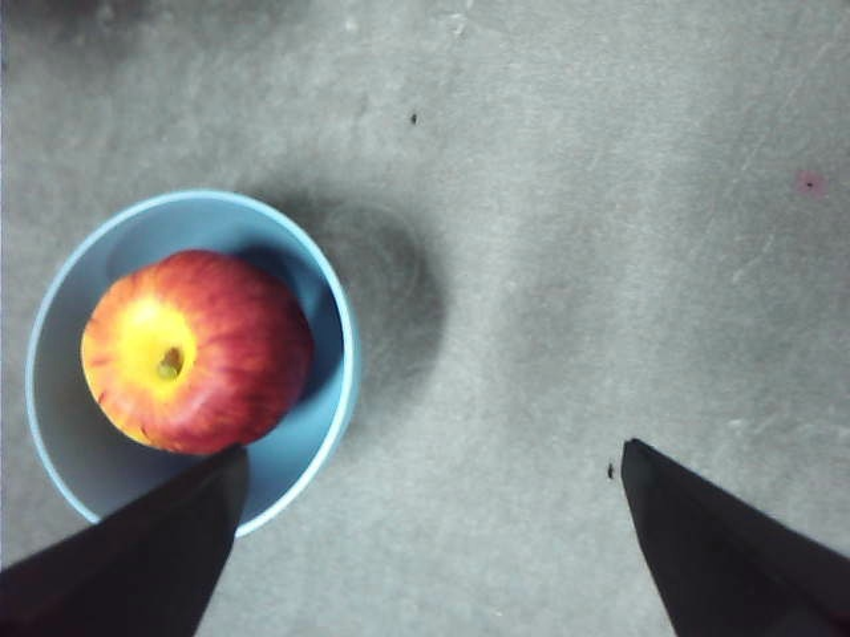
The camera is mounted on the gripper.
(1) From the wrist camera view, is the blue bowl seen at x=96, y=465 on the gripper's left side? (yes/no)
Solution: yes
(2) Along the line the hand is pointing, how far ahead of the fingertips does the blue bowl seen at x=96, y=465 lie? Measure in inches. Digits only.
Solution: 2.9
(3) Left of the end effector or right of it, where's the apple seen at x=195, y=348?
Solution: left
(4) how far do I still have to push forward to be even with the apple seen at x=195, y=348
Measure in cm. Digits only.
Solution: 7.0
